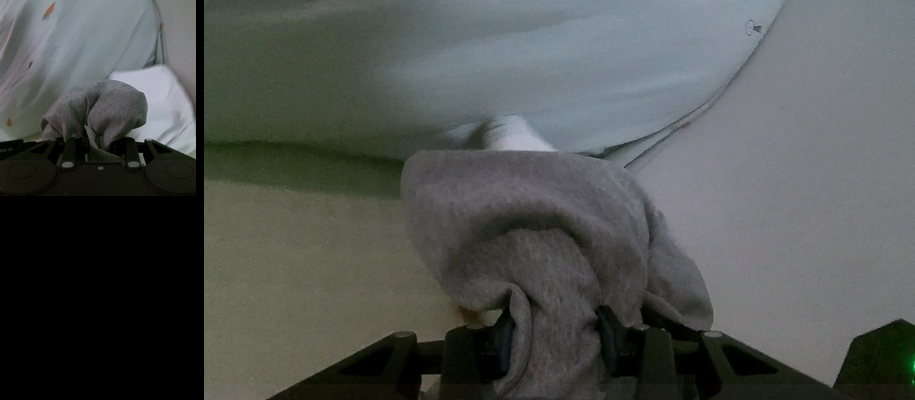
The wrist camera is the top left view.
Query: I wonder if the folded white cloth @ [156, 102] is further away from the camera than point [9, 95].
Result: no
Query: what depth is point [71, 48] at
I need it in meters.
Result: 0.320 meters
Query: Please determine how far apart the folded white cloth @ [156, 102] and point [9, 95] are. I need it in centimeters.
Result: 52.5 centimeters
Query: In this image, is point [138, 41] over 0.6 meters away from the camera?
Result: no
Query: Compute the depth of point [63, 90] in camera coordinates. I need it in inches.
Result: 15.4 inches
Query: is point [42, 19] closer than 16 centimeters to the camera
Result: no
